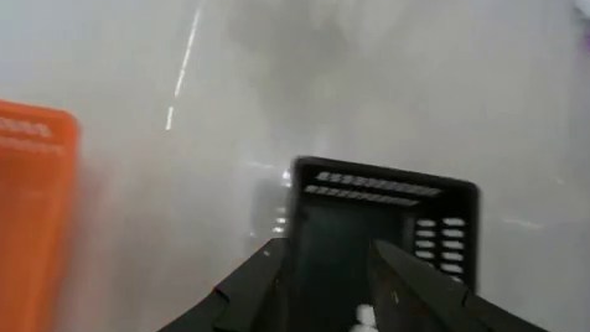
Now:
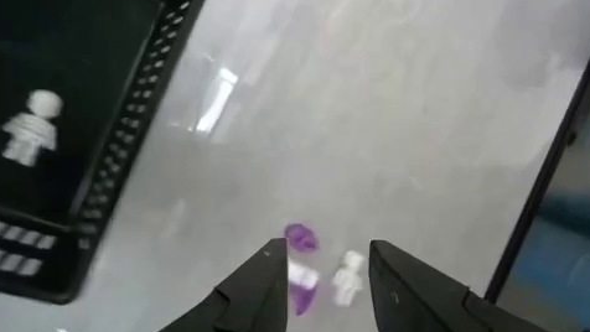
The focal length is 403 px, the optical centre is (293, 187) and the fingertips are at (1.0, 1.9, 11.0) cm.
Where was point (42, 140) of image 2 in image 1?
out of view
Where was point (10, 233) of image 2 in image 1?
out of view
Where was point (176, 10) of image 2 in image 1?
[442, 222]
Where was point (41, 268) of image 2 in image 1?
out of view
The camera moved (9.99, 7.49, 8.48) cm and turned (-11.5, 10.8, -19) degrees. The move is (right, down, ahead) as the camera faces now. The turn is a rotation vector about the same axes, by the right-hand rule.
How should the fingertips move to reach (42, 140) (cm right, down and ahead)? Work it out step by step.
In image 1: out of view, so can't triangulate
Depth ≈ 18.2 cm
Right of the camera ≈ -11.5 cm
Down from the camera ≈ -2.1 cm
From the fingertips = (right, down, depth) - fingertips = (-11.5, -2.1, 18.2) - (1.0, 1.9, 11.0) = (-12.5, -4.0, 7.2) cm
Would closing now pinch that exact spot? no
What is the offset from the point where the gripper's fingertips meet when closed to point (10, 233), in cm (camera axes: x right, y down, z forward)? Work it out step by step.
In image 1: out of view, so can't triangulate
Depth ≈ 17.7 cm
Right of the camera ≈ -12.6 cm
Down from the camera ≈ 2.1 cm
From the fingertips = (right, down, depth) - fingertips = (-12.6, 2.1, 17.7) - (1.0, 1.9, 11.0) = (-13.6, 0.2, 6.7) cm
Would closing now pinch that exact spot? no
